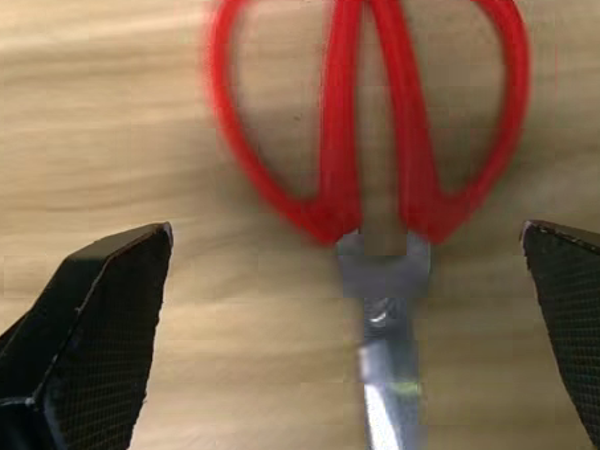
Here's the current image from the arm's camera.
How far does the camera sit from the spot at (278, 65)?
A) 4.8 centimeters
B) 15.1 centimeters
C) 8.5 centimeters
B)

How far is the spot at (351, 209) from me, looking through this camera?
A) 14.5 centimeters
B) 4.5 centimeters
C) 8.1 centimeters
A)

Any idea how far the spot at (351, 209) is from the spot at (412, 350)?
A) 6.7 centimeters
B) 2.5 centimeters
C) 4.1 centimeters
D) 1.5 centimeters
C)

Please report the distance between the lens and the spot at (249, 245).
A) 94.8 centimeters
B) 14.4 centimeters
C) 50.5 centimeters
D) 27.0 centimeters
B)

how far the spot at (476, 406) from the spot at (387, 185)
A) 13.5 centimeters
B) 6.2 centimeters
B)

